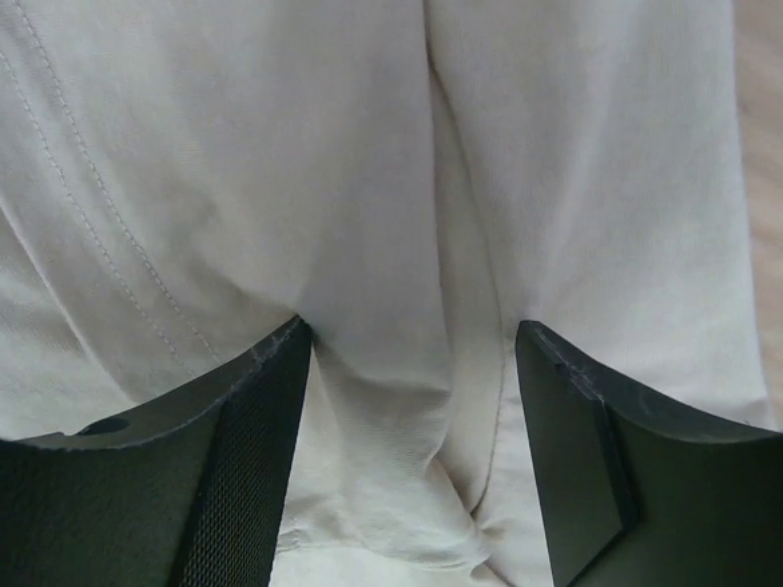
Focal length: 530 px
Query: Forward gap along the approach axis between gripper tips and the cloth at pixel <561, 146>?
Result: approx. 0.031 m
Query: The cloth at pixel <561, 146> right of the gripper? (Y/N)
Result: Y
